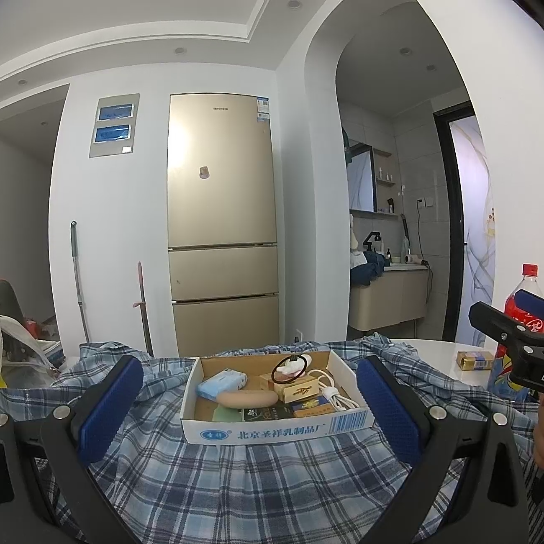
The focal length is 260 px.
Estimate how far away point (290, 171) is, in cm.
160.3
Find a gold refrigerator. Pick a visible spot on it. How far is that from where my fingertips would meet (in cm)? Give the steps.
Where the fingertips would meet: at (250, 349), depth ~ 13.1 cm
Gold refrigerator: at (221, 210), depth ~ 116.2 cm
Ahead = object depth - fingertip depth = 116.2 - 13.1 = 103.1 cm
Right of the fingertips ~ -13.6 cm
Down from the fingertips ~ -36.7 cm
Distance = sqrt(ahead**2 + right**2 + down**2) = sqrt(103.1**2 + (-13.6)**2 + (-36.7)**2) = 110.3 cm
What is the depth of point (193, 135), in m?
1.077
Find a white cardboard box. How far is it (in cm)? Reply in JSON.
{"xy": [198, 431], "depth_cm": 25.2}
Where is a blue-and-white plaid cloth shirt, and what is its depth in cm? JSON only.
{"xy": [319, 490], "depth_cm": 18.1}
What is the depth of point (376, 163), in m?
1.896
